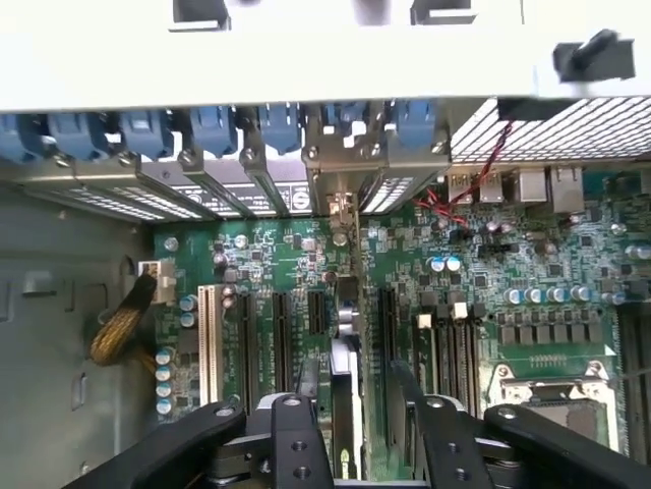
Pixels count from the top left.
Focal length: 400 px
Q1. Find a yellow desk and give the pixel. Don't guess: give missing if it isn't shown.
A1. missing

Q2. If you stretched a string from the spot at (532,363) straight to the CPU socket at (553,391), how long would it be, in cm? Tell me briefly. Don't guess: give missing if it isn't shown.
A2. 2.0 centimetres or so.

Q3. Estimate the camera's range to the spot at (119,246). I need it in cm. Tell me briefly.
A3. Depth: 21.2 centimetres.

